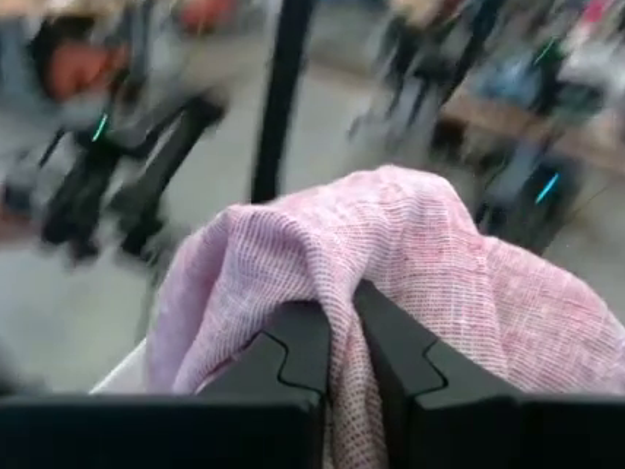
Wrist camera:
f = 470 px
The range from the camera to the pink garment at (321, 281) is nine centimetres.
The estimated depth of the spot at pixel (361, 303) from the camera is nine centimetres.
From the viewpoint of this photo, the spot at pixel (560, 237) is two hundred eighty centimetres away.
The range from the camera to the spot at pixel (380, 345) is seven centimetres.
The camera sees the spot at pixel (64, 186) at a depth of sixty-three centimetres.
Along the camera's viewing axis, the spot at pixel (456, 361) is seven centimetres out.
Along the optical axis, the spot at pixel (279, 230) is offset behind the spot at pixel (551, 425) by six centimetres.
